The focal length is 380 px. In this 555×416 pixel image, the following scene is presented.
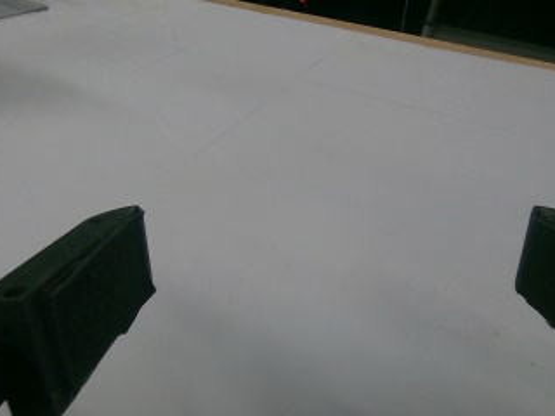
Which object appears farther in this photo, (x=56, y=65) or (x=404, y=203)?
(x=56, y=65)

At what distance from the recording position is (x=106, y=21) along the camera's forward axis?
0.409m

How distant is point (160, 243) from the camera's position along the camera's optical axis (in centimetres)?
17.5

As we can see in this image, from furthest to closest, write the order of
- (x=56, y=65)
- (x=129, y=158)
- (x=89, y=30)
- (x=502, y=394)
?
(x=89, y=30) → (x=56, y=65) → (x=129, y=158) → (x=502, y=394)

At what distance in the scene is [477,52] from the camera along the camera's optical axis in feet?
1.320

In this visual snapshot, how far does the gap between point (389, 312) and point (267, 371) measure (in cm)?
5.4

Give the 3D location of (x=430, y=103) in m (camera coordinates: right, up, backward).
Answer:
(0.121, 0.083, -0.288)

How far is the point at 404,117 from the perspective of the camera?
27.0cm

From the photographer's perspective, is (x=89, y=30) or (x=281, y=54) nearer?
(x=281, y=54)

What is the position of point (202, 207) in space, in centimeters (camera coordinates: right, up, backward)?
(-3.8, 0.0, -19.4)

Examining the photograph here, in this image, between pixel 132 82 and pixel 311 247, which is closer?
pixel 311 247

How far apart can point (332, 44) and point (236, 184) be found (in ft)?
0.795

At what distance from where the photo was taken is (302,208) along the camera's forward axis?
195 mm

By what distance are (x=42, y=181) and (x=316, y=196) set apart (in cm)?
14.6

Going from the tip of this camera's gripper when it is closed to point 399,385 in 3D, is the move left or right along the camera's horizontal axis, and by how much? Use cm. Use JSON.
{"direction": "right", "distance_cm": 2.7}

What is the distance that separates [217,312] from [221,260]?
26 millimetres

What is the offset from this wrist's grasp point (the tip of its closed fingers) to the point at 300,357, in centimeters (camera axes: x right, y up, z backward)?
(-0.7, -4.8, -2.4)

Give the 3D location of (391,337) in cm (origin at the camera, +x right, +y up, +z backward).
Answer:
(4.4, -4.9, -14.2)

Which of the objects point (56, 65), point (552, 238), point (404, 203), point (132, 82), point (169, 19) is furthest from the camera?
point (169, 19)

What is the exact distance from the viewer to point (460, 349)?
0.138m

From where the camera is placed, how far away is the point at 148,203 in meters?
0.195

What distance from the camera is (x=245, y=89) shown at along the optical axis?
0.295 meters

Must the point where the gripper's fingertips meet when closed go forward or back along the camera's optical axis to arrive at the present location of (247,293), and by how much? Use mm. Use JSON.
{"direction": "forward", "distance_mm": 44}

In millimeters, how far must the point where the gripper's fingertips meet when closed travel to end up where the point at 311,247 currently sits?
65

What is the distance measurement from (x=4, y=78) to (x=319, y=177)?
0.850 feet

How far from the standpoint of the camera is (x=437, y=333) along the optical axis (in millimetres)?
143

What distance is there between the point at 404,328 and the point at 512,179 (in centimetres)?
13.4
